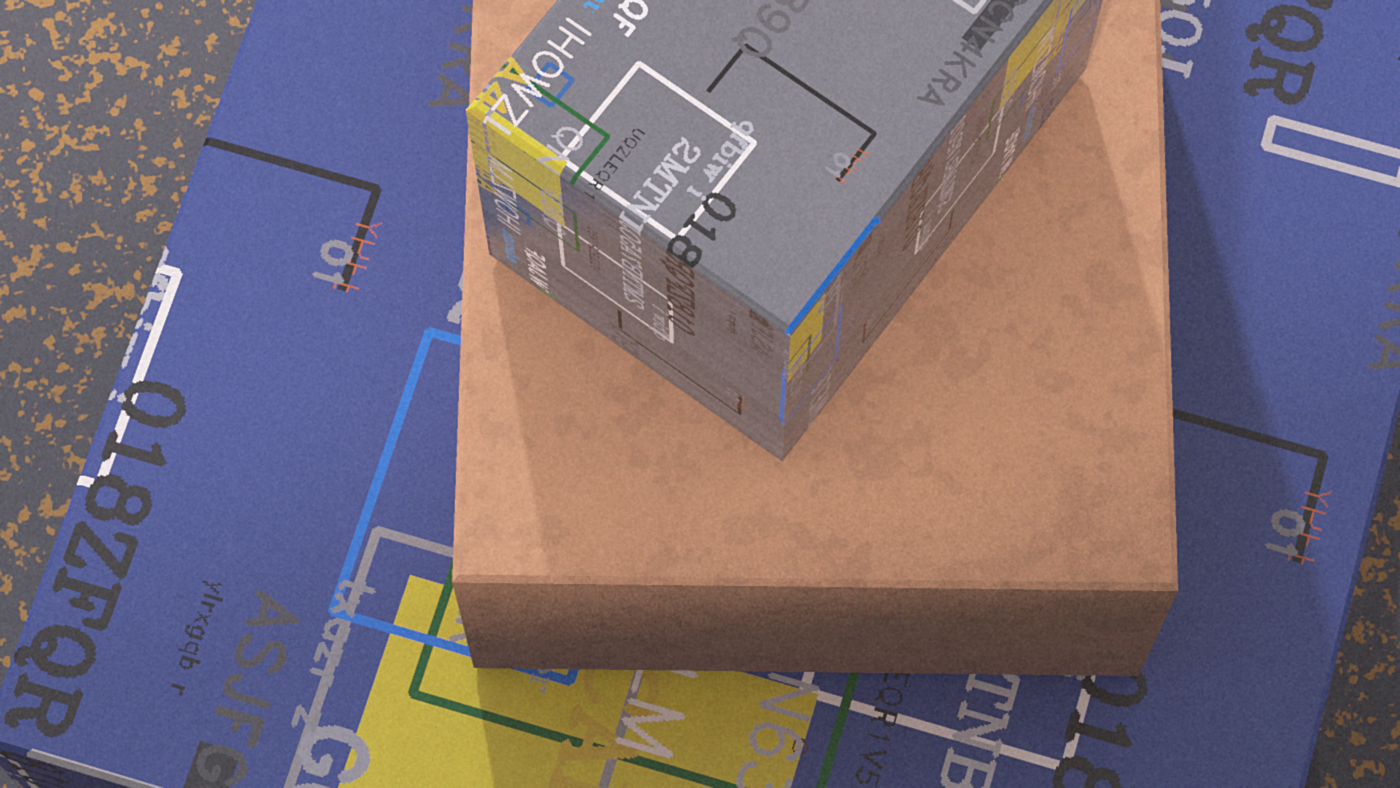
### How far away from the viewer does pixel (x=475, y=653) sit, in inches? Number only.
18.5

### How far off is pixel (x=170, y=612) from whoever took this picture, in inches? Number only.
18.9

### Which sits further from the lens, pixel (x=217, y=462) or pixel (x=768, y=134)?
pixel (x=217, y=462)

